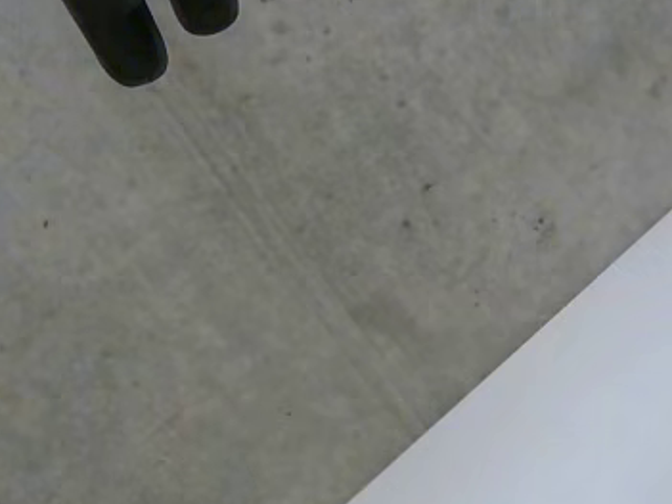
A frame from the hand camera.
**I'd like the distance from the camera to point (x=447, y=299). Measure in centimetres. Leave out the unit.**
66.5

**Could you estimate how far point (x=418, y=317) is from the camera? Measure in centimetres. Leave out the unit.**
65.7

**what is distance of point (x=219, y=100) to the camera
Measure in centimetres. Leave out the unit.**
63.6

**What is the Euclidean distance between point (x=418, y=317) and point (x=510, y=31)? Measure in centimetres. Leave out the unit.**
29.2

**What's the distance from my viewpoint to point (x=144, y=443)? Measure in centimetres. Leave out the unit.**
59.2

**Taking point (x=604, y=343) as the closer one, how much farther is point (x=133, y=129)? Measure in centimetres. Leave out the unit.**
8.1

